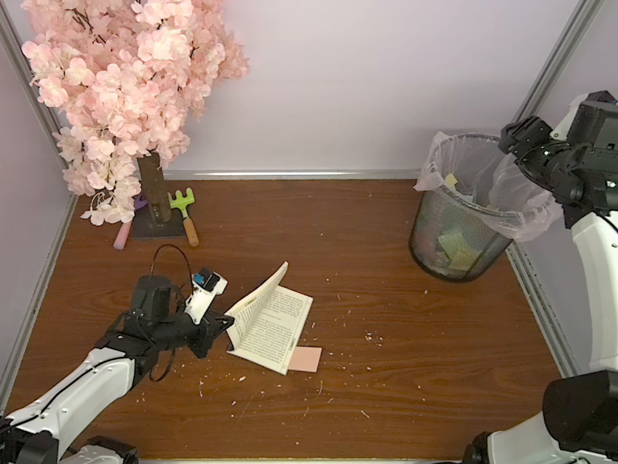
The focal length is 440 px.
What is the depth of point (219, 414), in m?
0.837
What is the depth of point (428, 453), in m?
0.787
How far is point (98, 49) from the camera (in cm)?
75.4
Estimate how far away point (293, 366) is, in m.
0.877
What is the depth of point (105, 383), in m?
0.560
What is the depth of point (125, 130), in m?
0.650
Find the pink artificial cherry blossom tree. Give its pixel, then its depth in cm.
(131, 55), 66.0 cm
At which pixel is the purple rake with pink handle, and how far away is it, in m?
(119, 243), 1.074 m
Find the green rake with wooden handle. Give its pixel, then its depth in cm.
(180, 201), 116.4 cm
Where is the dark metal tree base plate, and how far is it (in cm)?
(143, 227), 112.8 cm
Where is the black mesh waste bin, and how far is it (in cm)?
(454, 239), 94.3 cm
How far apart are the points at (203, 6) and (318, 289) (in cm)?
64.1
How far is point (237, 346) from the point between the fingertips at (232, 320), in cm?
7.1
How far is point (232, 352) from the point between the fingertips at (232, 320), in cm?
9.2
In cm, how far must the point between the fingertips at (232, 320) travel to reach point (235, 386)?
13.6
